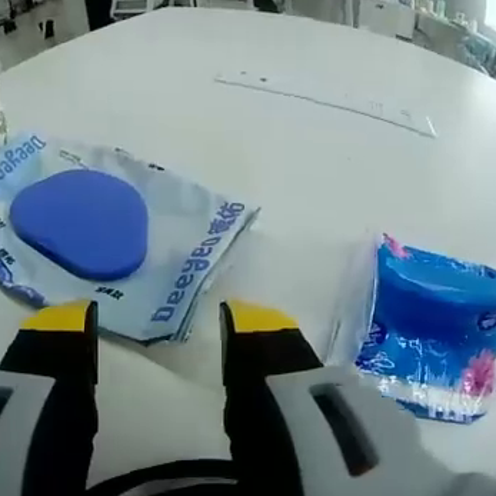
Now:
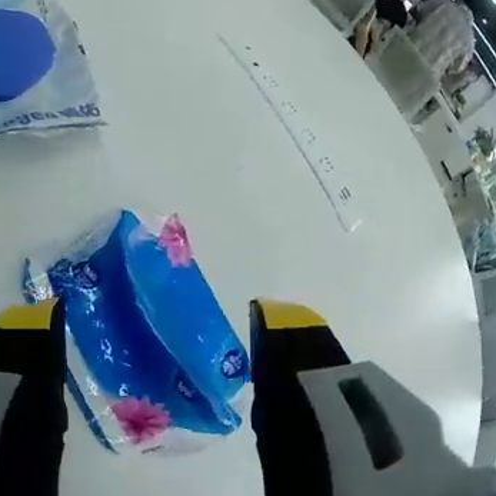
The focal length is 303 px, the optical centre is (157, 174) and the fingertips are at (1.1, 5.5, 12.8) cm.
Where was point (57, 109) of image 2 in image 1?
[206, 232]
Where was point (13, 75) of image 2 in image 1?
[120, 236]
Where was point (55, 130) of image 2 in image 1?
[233, 249]
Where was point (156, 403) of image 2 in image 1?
[480, 353]
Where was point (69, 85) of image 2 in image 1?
[183, 204]
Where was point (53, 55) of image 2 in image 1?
[134, 189]
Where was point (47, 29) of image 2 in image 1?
[99, 171]
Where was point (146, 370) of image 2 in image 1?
[450, 340]
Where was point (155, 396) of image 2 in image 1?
[472, 351]
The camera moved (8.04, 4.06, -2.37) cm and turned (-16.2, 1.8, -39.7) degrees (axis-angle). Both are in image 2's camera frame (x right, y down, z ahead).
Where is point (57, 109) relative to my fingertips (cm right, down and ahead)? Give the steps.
Same point in image 1: (206, 232)
Lens distortion: small
Corrected for the turn = (206, 232) rotated by (16.2, -1.8, 39.7) degrees = (177, 166)
Disparity in x = 177 - 57 = 120 px
Pixels from centre = 177 - 157 = 20 px
Depth = (focal length · move right - pixels from centre · move ahead) / disparity = (303 · 8.04 - 20 · (-2.37)) / 120 = (2436.12 - (-47.4)) / 120 = 2483.52 / 120 = 20.7 cm
Right of the camera ≈ -7.3 cm
Down from the camera ≈ -4.7 cm
Offset = (right, down, depth) - fingertips = (-7.3, -4.7, 20.7) - (1.1, 5.5, 12.8) = (-8.4, -10.2, 7.9) cm
If I closed now, would that point be between the fingertips? no
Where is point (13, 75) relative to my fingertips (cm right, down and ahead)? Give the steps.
Same point in image 1: (120, 236)
Lens distortion: too large to triangulate
Depth ≈ 20.1 cm
Right of the camera ≈ -10.9 cm
Down from the camera ≈ -7.5 cm
Offset = (right, down, depth) - fingertips = (-10.9, -7.5, 20.1) - (1.1, 5.5, 12.8) = (-12.0, -13.0, 7.3) cm
If I closed now, would that point be between the fingertips? no
